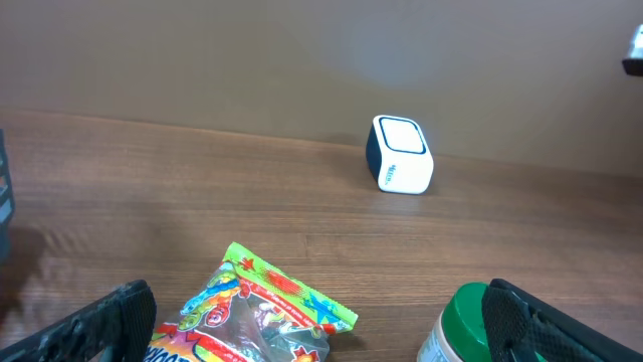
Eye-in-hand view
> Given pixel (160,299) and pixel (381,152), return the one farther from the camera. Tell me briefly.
Of pixel (160,299) and pixel (381,152), the more distant from the viewpoint is pixel (381,152).
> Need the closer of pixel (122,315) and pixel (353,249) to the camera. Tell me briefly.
Out of pixel (122,315) and pixel (353,249), closest to the camera is pixel (122,315).
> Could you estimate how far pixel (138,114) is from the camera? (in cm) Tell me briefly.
Pixel (138,114) appears at a camera distance of 57.3cm.
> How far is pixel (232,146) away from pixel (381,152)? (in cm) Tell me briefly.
A string stretched from pixel (232,146) to pixel (381,152) would measure 25.3cm.
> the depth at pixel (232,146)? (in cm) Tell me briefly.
The estimated depth of pixel (232,146) from the camera is 56.3cm.
